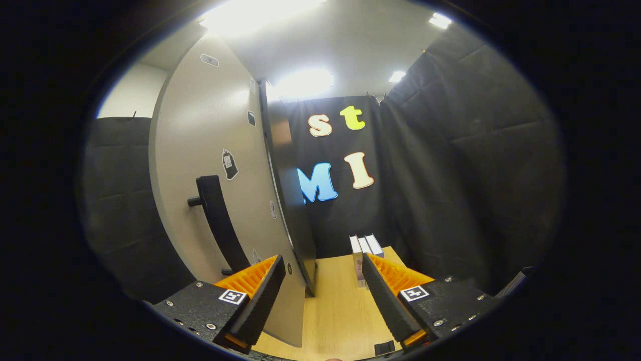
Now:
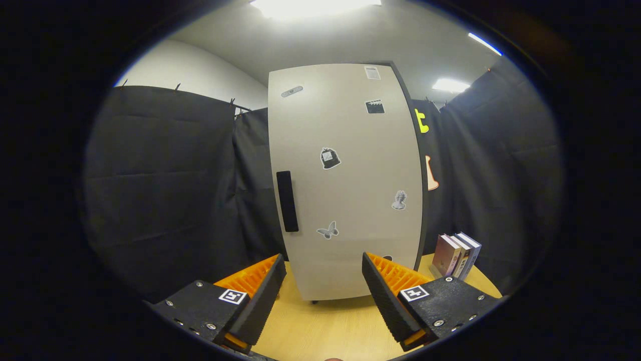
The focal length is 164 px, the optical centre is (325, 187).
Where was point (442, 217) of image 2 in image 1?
[378, 215]
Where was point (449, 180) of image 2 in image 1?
[387, 175]
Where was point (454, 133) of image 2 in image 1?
[391, 126]
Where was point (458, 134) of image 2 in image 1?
[395, 126]
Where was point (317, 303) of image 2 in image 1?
hidden
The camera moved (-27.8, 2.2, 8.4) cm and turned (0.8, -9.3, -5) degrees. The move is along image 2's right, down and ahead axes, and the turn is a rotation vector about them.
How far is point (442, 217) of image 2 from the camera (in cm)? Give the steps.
Same point in image 1: (378, 215)
Lens distortion: too large to triangulate
Depth ≈ 92.5 cm
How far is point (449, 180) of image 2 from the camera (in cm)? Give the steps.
Same point in image 1: (387, 175)
Lens distortion: too large to triangulate
Depth ≈ 95.4 cm
